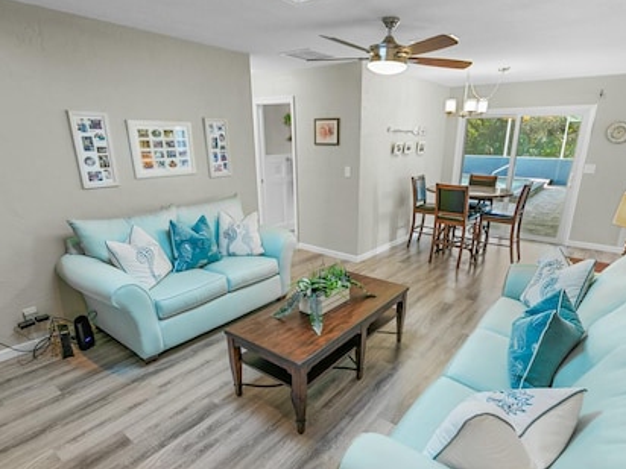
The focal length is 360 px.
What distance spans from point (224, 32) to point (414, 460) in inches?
126

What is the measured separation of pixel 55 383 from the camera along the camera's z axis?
2363 millimetres

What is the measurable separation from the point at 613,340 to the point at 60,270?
320 cm

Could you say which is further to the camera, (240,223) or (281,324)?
(240,223)

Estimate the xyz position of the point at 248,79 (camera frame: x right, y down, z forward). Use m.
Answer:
(-0.61, -1.52, 3.81)

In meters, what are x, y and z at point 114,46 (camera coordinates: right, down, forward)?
(-1.46, -1.39, 2.96)

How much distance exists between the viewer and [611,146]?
4488 mm

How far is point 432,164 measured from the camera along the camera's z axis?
5.89 meters

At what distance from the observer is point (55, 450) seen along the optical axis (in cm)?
184

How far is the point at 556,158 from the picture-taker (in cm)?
507

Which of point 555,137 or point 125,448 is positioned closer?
point 125,448

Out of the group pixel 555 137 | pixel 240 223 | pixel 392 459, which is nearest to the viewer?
pixel 392 459

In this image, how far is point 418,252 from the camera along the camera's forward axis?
493 centimetres

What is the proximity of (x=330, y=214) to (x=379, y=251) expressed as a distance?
86 centimetres

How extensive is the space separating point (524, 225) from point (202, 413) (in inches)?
215

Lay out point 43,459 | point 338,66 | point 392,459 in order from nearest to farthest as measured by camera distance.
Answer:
1. point 392,459
2. point 43,459
3. point 338,66

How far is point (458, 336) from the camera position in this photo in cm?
276

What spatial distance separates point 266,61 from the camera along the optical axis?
4158mm

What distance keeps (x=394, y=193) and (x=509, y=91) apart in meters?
2.32

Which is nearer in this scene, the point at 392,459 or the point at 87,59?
the point at 392,459

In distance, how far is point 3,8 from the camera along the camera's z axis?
249cm

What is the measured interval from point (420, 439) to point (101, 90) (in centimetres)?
315

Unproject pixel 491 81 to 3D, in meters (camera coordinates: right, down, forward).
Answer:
(2.57, -2.16, 5.14)
